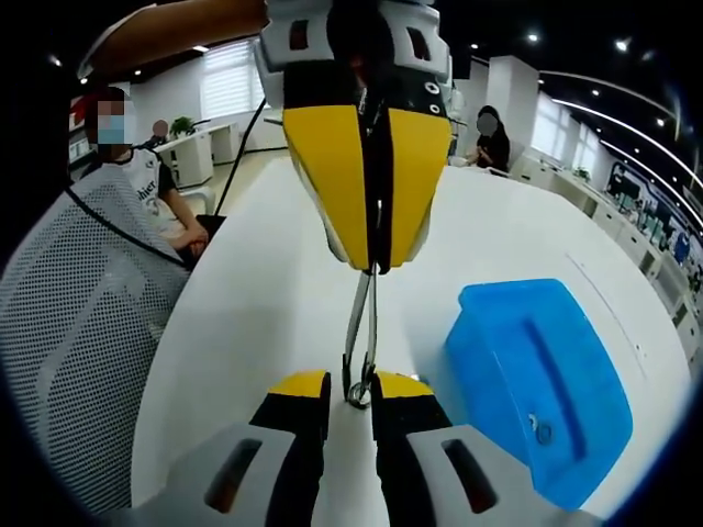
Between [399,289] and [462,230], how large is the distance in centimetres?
17.0

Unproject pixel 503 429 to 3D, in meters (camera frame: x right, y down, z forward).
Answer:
(0.077, 0.083, 0.079)

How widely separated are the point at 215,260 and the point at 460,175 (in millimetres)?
612

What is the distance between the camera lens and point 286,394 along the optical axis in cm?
7.9

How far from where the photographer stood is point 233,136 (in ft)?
10.39

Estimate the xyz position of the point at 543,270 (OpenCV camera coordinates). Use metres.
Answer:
(0.266, 0.003, 0.248)

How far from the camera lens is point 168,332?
0.15 meters

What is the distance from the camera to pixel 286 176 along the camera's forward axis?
0.44 meters

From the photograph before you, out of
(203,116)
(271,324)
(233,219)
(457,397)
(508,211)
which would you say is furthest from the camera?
(203,116)

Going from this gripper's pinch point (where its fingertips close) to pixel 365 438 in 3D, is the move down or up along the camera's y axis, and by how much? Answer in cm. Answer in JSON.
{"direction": "down", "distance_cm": 3.8}

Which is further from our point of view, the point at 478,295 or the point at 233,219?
the point at 233,219

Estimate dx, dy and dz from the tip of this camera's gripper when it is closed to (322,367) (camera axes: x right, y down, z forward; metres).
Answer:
(-0.025, 0.005, 0.020)

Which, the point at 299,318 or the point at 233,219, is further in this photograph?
the point at 233,219

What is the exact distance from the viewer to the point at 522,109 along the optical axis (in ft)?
8.44

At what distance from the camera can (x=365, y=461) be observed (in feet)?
0.32

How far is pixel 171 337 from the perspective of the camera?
144 millimetres

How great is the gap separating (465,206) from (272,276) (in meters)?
0.34

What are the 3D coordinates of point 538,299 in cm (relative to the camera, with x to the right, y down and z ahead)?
(16.3, 2.7, 15.6)

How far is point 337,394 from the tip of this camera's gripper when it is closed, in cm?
2.3

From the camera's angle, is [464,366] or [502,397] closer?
[502,397]

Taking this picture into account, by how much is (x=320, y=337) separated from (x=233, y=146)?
4307 mm

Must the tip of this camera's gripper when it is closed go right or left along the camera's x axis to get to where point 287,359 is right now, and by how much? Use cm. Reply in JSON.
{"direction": "left", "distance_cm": 5.0}

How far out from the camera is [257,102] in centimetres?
315.4

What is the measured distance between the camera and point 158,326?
0.16 metres

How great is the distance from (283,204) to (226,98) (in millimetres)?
4647

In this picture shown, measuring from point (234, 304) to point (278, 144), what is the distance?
14.314 ft

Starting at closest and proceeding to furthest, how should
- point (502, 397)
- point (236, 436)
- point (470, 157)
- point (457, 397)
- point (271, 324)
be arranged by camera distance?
1. point (236, 436)
2. point (502, 397)
3. point (457, 397)
4. point (271, 324)
5. point (470, 157)
